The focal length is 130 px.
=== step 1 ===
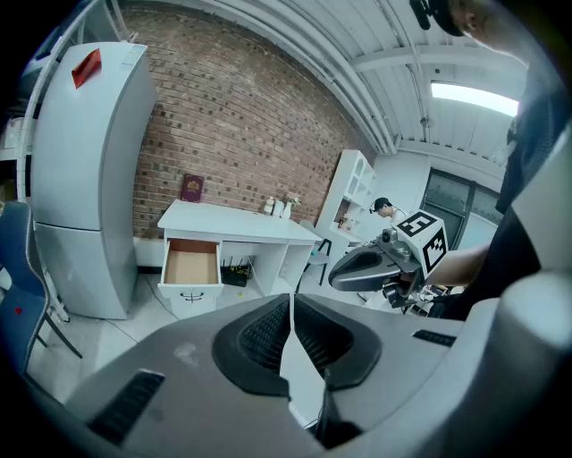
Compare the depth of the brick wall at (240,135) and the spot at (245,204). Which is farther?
The spot at (245,204)
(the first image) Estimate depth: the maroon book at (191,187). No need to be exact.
0.9 meters
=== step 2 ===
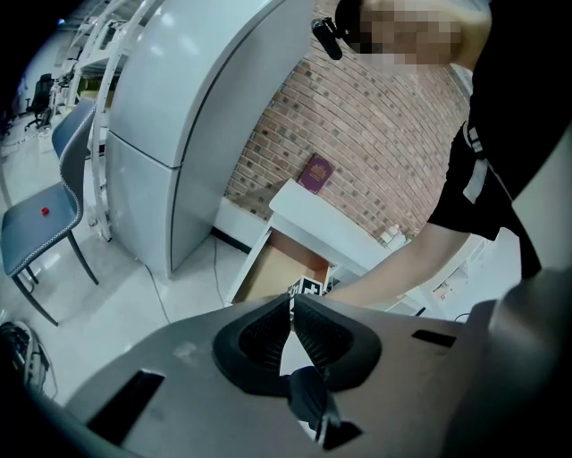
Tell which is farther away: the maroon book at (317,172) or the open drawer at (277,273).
The maroon book
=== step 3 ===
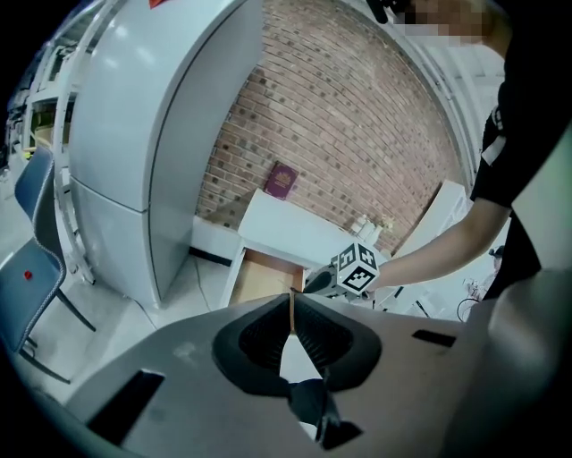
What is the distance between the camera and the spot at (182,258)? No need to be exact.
0.8 meters
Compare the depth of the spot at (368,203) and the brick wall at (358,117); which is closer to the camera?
The brick wall at (358,117)
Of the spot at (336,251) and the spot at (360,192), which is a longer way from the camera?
The spot at (360,192)
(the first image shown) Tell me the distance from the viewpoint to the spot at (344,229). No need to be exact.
2.3 meters
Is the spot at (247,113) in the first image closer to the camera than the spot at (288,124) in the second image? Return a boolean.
False
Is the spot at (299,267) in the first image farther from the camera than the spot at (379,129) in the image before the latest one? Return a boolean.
True
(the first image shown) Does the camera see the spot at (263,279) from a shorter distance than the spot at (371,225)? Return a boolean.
True
